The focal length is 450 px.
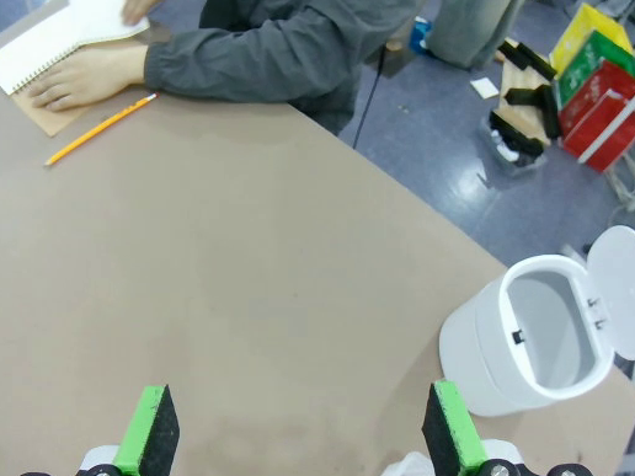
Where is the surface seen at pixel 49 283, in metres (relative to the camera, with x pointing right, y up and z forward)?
(-0.299, -0.046, 0.436)

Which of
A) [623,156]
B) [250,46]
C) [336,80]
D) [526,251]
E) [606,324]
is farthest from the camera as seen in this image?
[623,156]

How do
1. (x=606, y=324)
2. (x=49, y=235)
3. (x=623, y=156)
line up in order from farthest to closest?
1. (x=623, y=156)
2. (x=49, y=235)
3. (x=606, y=324)

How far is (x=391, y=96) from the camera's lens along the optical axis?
1882 millimetres

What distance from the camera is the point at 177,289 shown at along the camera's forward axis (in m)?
0.457

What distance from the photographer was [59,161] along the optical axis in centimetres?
50.7

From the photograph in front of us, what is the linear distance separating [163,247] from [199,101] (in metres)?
0.224

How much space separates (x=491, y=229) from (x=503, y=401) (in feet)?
4.559

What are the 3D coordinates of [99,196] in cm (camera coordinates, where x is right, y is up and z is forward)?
(-26.2, 5.4, 49.3)

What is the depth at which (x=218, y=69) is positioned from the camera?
52.9cm

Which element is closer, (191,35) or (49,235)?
(49,235)

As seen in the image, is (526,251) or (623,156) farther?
(623,156)

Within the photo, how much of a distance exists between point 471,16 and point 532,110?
559 millimetres

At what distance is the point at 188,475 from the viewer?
1.228 ft

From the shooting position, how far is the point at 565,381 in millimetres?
396

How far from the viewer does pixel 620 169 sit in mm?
1978

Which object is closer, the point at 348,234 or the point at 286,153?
the point at 348,234

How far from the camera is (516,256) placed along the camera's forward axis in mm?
1615

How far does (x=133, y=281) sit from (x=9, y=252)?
0.171 m

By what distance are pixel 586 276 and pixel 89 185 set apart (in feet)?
1.848

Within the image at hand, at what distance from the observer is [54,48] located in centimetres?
59.8

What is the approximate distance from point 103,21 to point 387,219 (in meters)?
0.559

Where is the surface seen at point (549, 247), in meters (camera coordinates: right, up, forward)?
(0.949, -0.027, 1.662)
